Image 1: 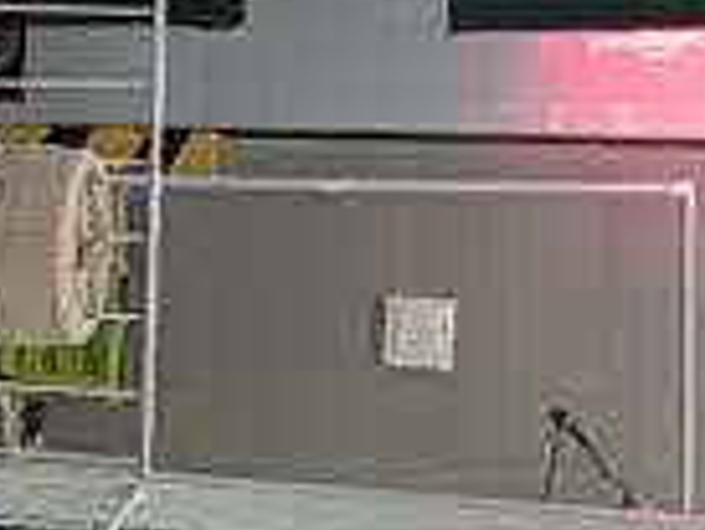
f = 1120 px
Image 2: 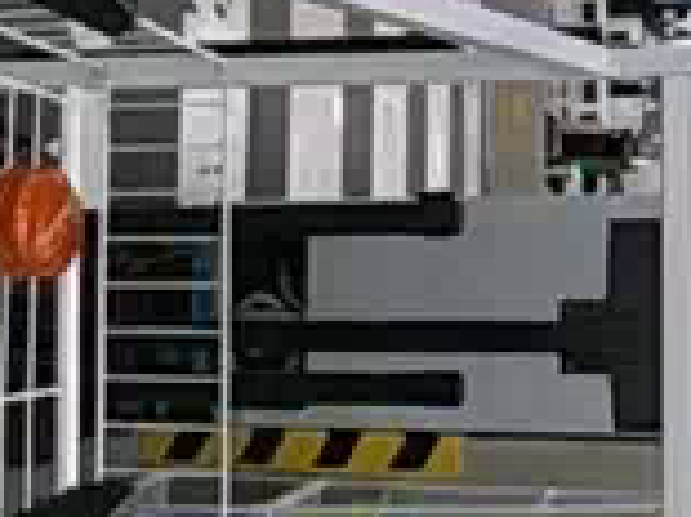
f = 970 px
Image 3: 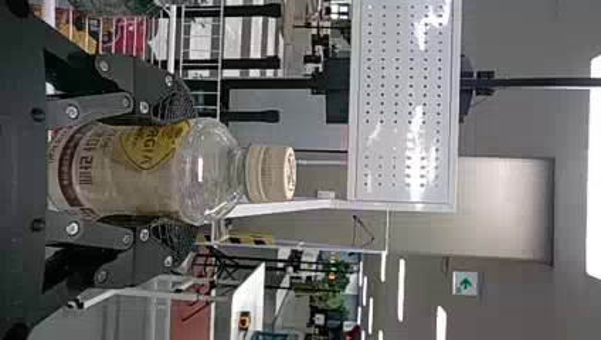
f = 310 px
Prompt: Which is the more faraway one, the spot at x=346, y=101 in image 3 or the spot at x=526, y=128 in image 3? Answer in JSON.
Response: {"answer": "spot at x=526, y=128 in image 3"}

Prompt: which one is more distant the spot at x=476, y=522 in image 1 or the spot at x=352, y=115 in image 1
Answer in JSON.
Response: {"answer": "spot at x=352, y=115 in image 1"}

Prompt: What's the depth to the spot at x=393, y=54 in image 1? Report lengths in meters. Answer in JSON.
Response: {"answer_m": 2.05}

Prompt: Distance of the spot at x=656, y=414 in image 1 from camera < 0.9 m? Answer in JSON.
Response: {"answer": false}

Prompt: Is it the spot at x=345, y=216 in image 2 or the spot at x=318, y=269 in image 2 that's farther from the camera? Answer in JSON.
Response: {"answer": "spot at x=318, y=269 in image 2"}

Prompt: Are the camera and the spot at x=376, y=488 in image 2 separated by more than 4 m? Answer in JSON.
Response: {"answer": false}

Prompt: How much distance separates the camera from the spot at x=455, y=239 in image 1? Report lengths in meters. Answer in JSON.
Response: {"answer_m": 2.02}

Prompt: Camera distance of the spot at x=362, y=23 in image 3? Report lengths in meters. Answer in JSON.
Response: {"answer_m": 0.55}

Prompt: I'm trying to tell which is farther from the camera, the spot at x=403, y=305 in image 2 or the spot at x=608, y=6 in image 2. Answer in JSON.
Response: {"answer": "spot at x=608, y=6 in image 2"}

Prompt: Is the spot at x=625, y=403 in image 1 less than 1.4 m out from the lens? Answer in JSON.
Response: {"answer": false}

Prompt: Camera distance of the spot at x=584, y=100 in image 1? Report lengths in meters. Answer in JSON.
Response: {"answer_m": 2.05}

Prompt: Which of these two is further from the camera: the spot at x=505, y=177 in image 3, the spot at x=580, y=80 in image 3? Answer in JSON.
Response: {"answer": "spot at x=505, y=177 in image 3"}

